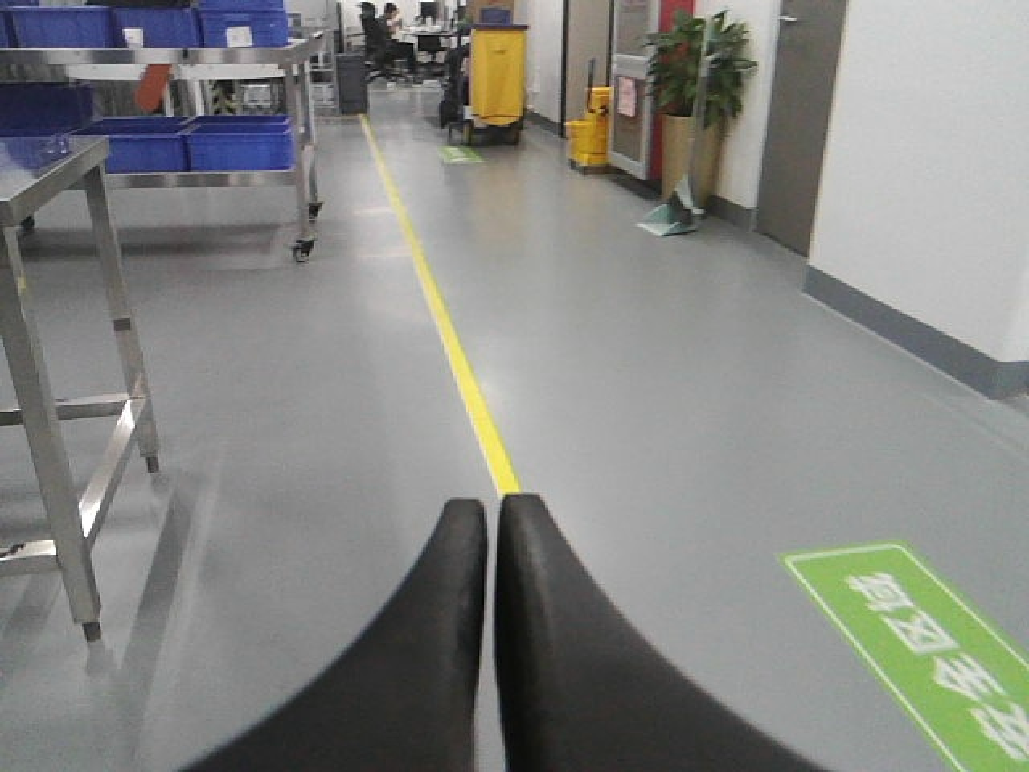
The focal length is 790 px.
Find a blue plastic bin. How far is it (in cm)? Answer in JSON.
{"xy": [166, 28], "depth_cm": 325.7}
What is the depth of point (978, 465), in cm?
199.2
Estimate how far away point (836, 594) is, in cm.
154.1
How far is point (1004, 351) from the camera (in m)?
2.30
